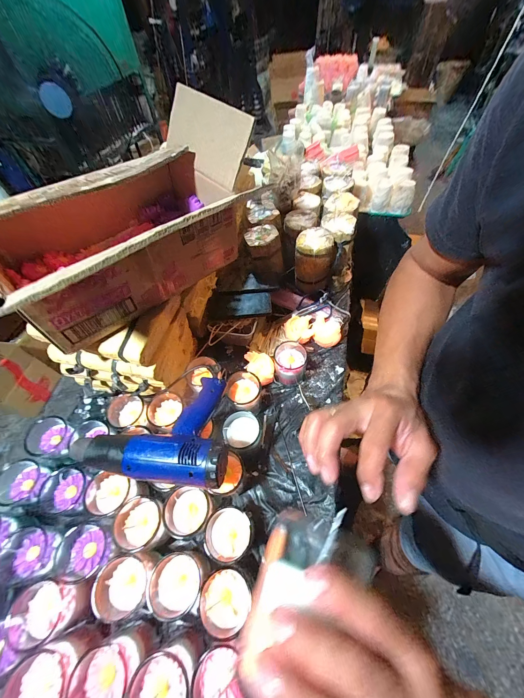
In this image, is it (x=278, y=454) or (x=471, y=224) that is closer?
(x=471, y=224)

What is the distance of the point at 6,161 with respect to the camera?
142.1 centimetres

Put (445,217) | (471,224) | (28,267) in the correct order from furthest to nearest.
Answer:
(28,267) > (445,217) > (471,224)

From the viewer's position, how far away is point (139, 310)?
1.456 feet

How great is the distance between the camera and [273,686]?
0.13 meters

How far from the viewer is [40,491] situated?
450 mm

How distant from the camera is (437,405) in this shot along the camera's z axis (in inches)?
11.90

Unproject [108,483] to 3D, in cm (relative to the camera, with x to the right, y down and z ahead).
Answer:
(-26.1, 23.0, 44.9)

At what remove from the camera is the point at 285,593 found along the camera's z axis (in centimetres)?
16.5

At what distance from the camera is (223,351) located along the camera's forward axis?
673 millimetres

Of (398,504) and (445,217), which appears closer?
(398,504)

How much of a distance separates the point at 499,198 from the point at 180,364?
0.53 m

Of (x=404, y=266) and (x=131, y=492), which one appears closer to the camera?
(x=404, y=266)

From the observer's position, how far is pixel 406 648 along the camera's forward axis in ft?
0.49

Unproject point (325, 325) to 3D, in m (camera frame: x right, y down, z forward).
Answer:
(0.156, -0.058, 0.642)

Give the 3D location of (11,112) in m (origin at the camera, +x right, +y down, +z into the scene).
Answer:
(-1.097, -1.036, 1.149)

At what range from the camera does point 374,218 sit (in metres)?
1.00

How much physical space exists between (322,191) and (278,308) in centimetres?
41.2

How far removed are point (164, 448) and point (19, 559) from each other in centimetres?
27.8

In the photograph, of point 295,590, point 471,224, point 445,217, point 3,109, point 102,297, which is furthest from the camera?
point 3,109

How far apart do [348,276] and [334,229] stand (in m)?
0.16

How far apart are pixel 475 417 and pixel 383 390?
0.09 m

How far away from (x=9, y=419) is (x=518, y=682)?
2.23 m
